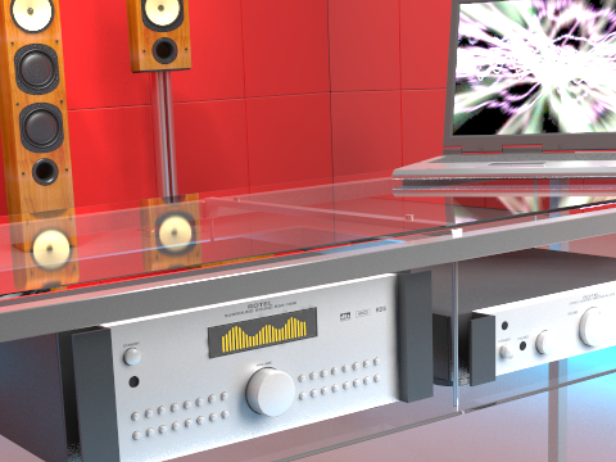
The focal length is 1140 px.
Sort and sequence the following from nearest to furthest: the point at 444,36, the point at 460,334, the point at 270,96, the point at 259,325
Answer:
the point at 259,325 → the point at 460,334 → the point at 444,36 → the point at 270,96

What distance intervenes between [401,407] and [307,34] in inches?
170

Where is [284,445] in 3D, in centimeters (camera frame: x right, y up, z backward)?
(-2, -22, -116)

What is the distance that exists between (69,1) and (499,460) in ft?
9.76

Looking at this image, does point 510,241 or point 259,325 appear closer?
point 259,325

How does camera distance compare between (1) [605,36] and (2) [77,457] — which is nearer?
(2) [77,457]

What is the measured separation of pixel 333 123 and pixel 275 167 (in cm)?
39

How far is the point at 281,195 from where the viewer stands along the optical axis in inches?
62.3

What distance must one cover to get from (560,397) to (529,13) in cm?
72

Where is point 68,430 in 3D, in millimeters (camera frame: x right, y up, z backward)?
(-222, -185, -1033)

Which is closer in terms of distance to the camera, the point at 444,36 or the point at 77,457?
the point at 77,457

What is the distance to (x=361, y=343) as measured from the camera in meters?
1.22

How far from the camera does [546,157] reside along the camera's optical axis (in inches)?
69.8

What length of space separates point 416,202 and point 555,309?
211 mm

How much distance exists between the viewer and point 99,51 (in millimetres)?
4806

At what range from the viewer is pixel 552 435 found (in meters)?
2.19

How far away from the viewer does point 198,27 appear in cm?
510

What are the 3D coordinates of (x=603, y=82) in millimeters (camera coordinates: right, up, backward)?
(452, 226, -1829)

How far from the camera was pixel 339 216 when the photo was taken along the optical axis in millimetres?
1331

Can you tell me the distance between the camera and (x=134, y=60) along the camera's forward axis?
176 inches

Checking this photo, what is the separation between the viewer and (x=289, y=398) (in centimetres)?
114

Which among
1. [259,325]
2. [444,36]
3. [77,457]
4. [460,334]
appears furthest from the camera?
[444,36]

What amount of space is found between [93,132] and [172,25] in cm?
70
